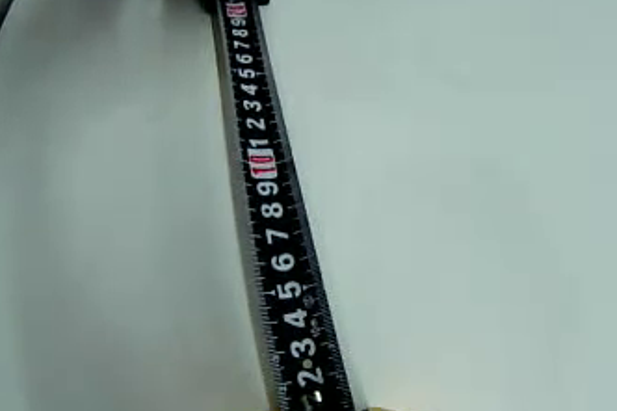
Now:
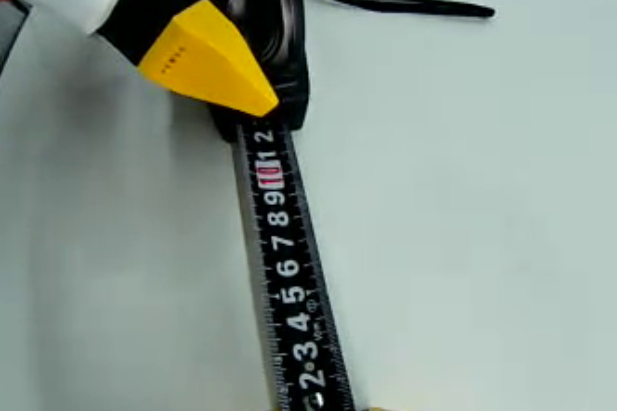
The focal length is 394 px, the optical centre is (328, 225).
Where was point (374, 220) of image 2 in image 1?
[323, 59]
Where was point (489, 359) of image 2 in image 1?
[424, 161]
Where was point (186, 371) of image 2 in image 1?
[161, 169]
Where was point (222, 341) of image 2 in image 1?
[193, 144]
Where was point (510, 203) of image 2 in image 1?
[441, 54]
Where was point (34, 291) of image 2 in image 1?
[38, 135]
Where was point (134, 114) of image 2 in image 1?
[134, 6]
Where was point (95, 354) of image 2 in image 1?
[85, 169]
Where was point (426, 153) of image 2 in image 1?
[369, 19]
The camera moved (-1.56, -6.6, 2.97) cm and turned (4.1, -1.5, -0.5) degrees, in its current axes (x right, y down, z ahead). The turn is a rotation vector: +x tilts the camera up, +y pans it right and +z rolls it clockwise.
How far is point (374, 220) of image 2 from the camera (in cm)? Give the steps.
Same point in image 1: (323, 59)
Lens distortion: too large to triangulate
Depth ≈ 15.6 cm
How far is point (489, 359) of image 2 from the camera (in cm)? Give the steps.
Same point in image 1: (424, 161)
Lens distortion: too large to triangulate
Depth ≈ 13.3 cm
